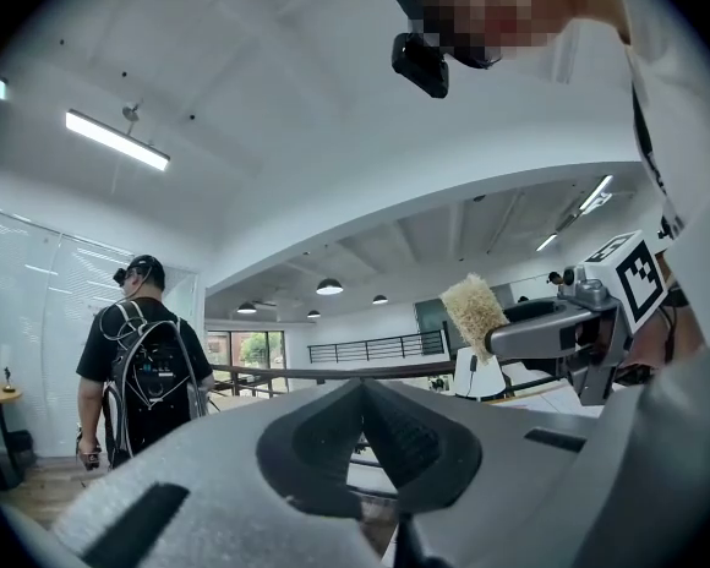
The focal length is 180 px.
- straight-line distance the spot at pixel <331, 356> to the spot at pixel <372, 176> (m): 7.60
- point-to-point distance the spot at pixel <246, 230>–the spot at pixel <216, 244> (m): 0.97
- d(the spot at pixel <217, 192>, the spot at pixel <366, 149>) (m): 2.45
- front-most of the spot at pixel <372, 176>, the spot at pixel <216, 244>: spot at pixel <372, 176>
